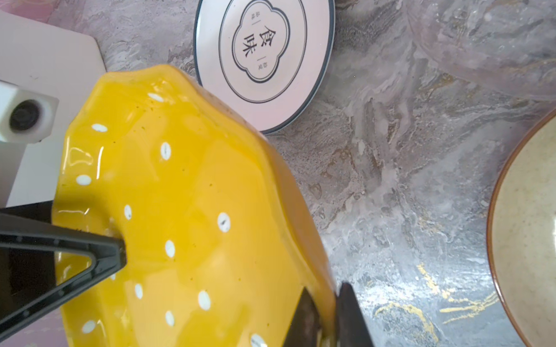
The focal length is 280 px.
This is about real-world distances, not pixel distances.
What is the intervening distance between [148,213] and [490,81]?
0.754 feet

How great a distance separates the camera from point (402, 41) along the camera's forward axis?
195 mm

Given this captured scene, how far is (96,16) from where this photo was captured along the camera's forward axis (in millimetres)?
510

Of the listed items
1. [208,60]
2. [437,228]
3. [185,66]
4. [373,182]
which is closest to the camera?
[437,228]

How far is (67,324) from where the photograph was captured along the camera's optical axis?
0.210m

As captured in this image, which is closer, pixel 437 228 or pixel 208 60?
pixel 437 228

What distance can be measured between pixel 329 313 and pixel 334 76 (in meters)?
0.199

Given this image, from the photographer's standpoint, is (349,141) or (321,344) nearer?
(321,344)

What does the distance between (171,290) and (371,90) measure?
0.187m

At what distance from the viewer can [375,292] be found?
0.788 ft

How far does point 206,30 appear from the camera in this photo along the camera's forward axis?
32.0cm

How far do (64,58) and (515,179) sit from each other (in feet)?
1.894

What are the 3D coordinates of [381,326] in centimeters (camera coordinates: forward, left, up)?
(24.1, -8.9, -12.1)

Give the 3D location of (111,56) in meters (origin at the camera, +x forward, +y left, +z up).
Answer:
(0.489, 0.264, 0.180)

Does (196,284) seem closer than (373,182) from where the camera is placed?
Yes

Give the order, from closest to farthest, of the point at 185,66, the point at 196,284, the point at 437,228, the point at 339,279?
the point at 196,284 < the point at 437,228 < the point at 339,279 < the point at 185,66

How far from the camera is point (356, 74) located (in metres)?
0.224

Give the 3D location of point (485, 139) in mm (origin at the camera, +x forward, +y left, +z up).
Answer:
(170, -141, 21)

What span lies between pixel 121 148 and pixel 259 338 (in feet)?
0.431

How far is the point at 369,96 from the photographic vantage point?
21.9 centimetres

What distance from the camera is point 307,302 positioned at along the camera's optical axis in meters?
0.087

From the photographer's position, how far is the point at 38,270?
0.207 m

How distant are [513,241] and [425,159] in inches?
2.84
